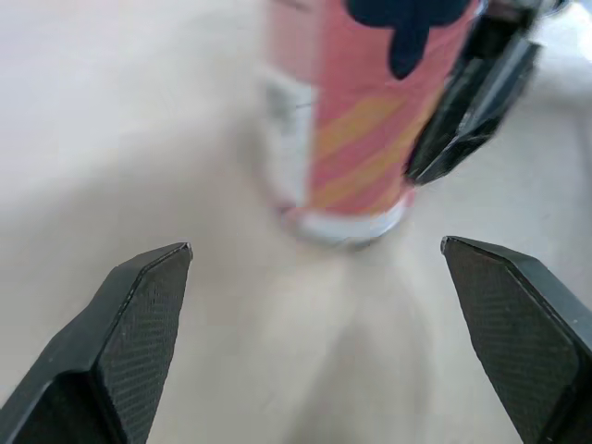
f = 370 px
Of pixel [323, 338] and pixel [405, 45], the one in front from the camera's view is pixel [405, 45].
Seen from the camera, pixel [364, 49] lies at a depth of 9 centimeters.
Relative to the camera, pixel [536, 310] sits at a depth of 6 centimeters.
The photo places pixel [354, 91] at a depth of 10 centimeters.
The distance separating pixel [364, 49] and pixel [536, 310] is roughly 7 centimeters.
The camera sees pixel [127, 378] at a depth of 6 centimeters.
The distance between the lens and pixel [430, 353] is 12 centimeters.
